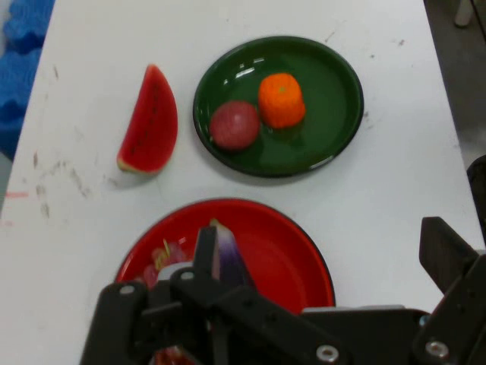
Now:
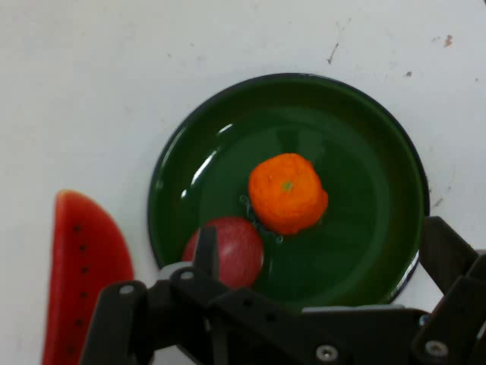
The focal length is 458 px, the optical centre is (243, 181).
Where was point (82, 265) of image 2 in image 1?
[153, 107]
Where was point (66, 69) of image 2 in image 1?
[159, 18]
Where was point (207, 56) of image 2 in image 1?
[251, 25]
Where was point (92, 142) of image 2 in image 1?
[166, 61]
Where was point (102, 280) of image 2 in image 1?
[161, 122]
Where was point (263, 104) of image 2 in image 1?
[279, 55]
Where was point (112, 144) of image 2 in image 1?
[178, 64]
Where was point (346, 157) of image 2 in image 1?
[322, 93]
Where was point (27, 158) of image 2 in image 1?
[123, 63]
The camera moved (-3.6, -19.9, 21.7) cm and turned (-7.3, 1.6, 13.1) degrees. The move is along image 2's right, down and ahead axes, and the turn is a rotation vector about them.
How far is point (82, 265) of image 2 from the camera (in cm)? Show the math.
Same point in image 1: (153, 107)
Lens distortion: small
Without the rotation = (153, 107) rotated by (7.3, -1.6, -13.1) degrees = (115, 70)
Shift in y = 70 − 265 = -195 px
Pixels from centre = 70 − 181 = -111 px
Depth = (focal length × move down − pixels from centre × move ahead) / shift = (458 × (-19.9) − (-111) × 21.7) / (-195) = (-9114.2 − (-2408.7)) / (-195) = -6705.5 / (-195) = 34.4 cm
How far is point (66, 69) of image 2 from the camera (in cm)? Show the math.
Same point in image 1: (159, 18)
Lens distortion: small
Without the rotation = (159, 18) rotated by (7.3, -1.6, -13.1) degrees = (97, -25)
Shift in y = -25 − 69 = -94 px
Pixels from centre = -25 − 181 = -206 px
Depth = (focal length × move down − pixels from centre × move ahead) / shift = (458 × (-19.9) − (-206) × 21.7) / (-94) = (-9114.2 − (-4470.2)) / (-94) = -4644 / (-94) = 49.4 cm
